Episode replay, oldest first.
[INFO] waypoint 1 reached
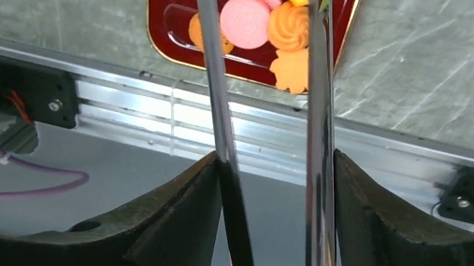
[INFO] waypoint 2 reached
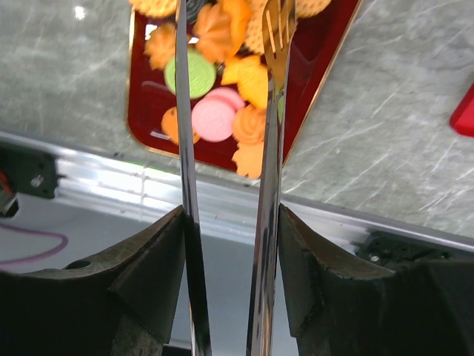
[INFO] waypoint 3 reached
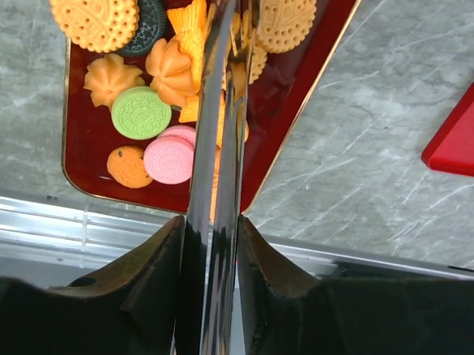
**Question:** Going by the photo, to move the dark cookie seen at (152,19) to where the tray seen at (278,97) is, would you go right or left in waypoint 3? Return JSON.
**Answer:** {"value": "right"}

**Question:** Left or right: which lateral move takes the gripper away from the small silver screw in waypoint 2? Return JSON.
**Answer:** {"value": "right"}

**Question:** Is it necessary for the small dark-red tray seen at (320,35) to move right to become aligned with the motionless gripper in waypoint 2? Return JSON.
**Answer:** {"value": false}

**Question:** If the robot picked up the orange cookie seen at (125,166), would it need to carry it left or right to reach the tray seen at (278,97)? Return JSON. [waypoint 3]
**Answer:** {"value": "right"}

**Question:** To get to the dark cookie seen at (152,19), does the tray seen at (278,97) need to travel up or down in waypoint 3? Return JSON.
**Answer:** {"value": "up"}

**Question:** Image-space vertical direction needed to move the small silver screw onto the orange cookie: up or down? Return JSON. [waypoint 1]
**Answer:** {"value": "up"}

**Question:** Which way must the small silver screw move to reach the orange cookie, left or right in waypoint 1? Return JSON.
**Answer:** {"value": "right"}

